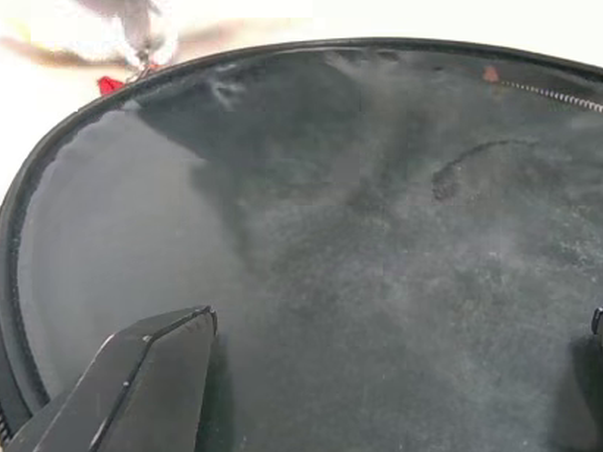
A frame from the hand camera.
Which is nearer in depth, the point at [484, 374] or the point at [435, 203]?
The nearer one is the point at [484, 374].

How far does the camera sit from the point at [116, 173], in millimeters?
Its depth is about 147 mm.

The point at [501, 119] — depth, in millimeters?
About 169 mm from the camera.

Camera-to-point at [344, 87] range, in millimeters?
It's about 181 mm away.

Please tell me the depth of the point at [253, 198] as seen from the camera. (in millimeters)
142 mm from the camera.

